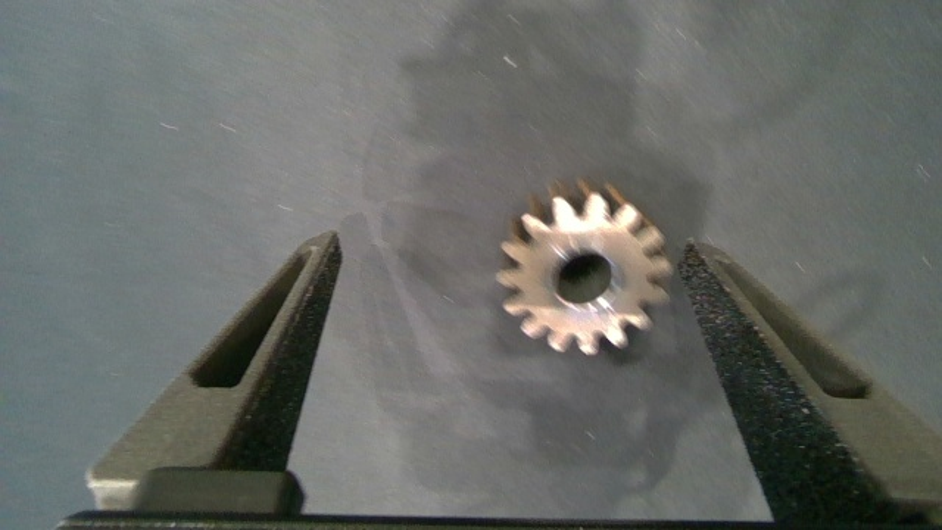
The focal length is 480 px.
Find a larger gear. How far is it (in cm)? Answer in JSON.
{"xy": [586, 277], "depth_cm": 12.3}
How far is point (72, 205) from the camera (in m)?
0.152
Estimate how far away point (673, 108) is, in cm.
12.7
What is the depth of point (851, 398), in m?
0.079
